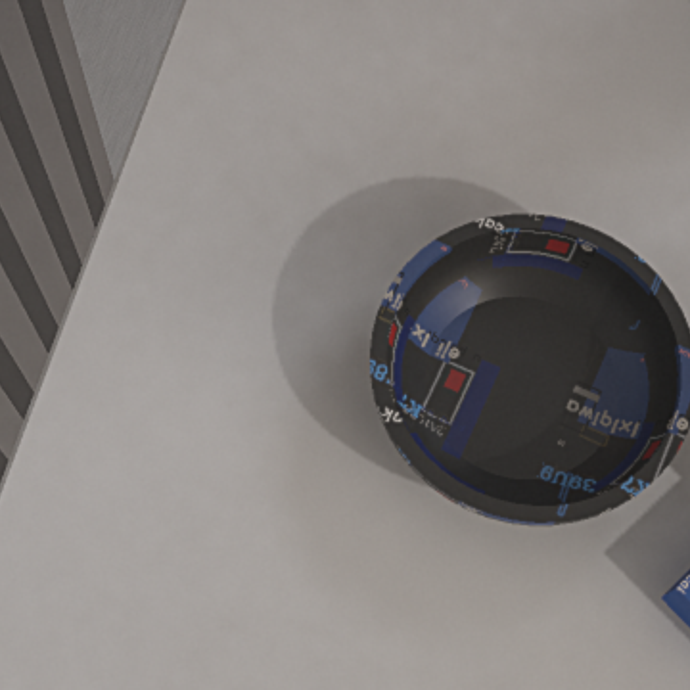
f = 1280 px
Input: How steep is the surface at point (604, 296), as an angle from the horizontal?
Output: Approx. 50°
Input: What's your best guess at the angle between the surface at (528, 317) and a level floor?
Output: Approx. 0°
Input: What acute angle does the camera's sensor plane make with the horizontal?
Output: Approx. 21°
